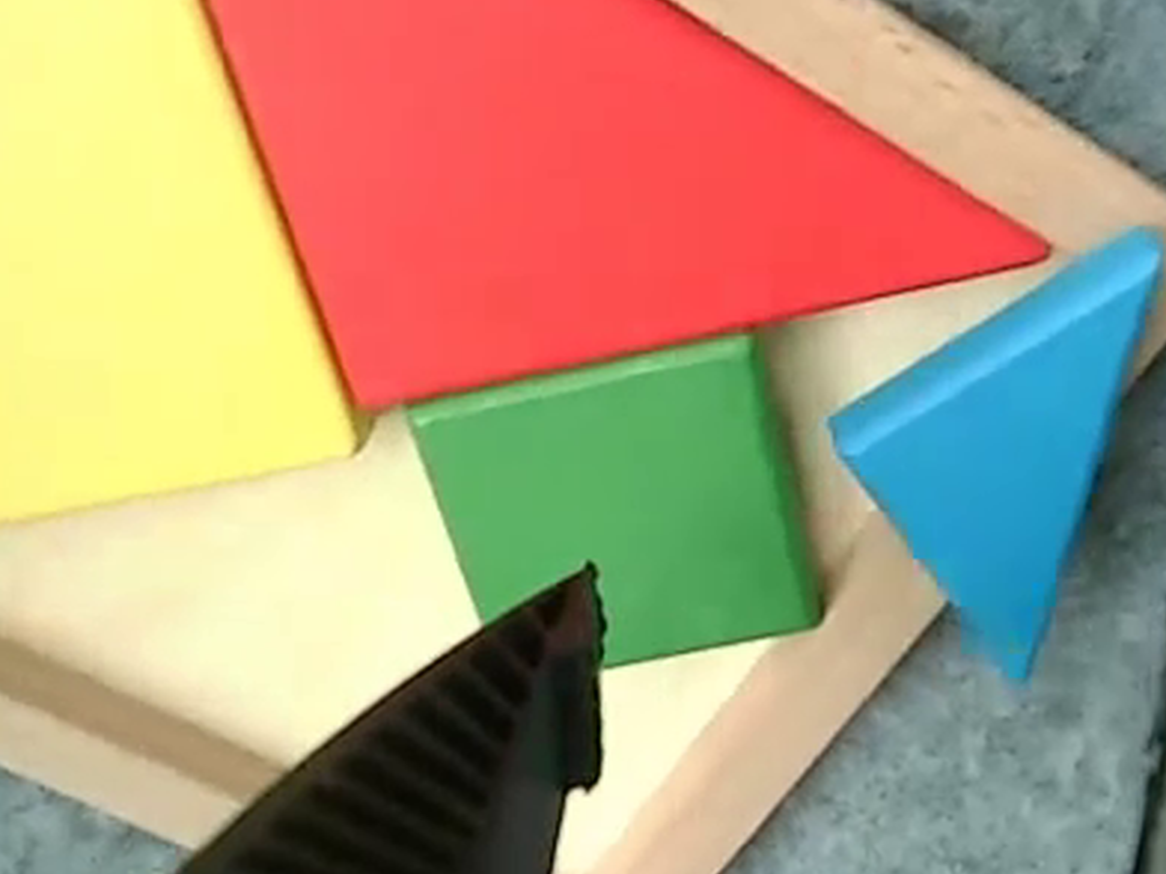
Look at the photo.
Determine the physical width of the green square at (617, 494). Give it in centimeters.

3.6cm

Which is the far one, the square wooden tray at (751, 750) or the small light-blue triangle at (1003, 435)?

the square wooden tray

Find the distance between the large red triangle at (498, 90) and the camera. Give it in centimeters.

11.9cm

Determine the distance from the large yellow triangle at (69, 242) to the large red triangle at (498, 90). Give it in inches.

1.7in

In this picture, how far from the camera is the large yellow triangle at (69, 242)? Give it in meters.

0.125m

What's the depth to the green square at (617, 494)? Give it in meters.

0.136m

